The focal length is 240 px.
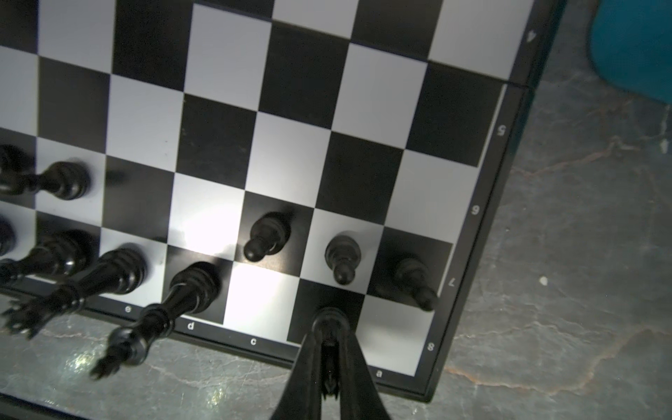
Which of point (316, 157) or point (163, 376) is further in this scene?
point (163, 376)

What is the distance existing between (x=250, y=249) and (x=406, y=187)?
0.067 metres

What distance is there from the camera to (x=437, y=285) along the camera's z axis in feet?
0.350

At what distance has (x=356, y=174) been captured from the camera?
10.0 cm

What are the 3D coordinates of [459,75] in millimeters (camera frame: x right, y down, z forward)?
(52, -49, 93)

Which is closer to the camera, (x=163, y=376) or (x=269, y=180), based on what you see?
(x=269, y=180)

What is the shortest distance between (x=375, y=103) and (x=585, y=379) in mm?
180

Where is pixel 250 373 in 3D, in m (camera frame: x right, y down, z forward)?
(-0.045, 0.090, 0.137)

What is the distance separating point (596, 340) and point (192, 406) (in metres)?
0.230

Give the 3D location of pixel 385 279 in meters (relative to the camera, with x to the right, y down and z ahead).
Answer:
(0.026, 0.030, 0.107)

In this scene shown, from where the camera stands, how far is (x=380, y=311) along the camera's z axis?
110 millimetres

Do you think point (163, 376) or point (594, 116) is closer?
point (594, 116)

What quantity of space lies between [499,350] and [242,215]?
151 mm

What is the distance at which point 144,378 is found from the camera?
0.461 feet

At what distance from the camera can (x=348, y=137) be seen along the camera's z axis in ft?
0.322

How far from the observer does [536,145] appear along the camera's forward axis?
111mm

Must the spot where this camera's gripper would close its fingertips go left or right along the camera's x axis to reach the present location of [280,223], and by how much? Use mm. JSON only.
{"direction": "left", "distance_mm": 20}

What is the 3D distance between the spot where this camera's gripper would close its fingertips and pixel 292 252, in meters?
0.037

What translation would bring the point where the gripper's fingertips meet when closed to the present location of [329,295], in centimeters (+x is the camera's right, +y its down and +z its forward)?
(0.2, -1.3, 1.5)

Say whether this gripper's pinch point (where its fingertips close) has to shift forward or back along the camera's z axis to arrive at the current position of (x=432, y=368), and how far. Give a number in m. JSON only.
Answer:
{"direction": "forward", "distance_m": 0.019}

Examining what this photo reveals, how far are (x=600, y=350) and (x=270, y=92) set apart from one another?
8.16 inches

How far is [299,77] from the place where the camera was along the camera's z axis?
0.095 m

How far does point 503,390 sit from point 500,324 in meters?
0.039

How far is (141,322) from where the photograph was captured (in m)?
0.080

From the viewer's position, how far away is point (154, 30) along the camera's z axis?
9.5 centimetres
